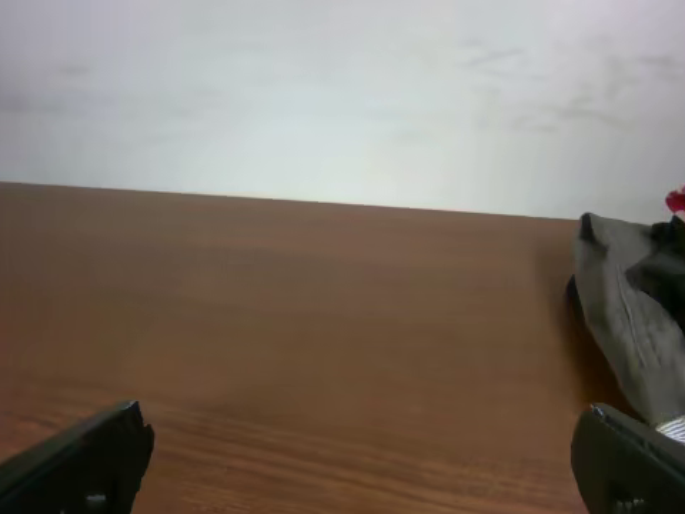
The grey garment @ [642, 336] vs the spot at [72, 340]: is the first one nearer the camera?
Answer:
yes
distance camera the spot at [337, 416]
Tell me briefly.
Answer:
I'd say 31.9 centimeters.
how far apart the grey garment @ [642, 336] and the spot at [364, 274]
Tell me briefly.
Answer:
25.7 centimeters or so.
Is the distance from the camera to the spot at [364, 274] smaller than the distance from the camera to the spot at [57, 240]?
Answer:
yes
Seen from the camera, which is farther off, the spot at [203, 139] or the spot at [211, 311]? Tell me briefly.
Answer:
My answer is the spot at [203, 139].
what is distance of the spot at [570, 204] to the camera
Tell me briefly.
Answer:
About 57.3 centimeters.
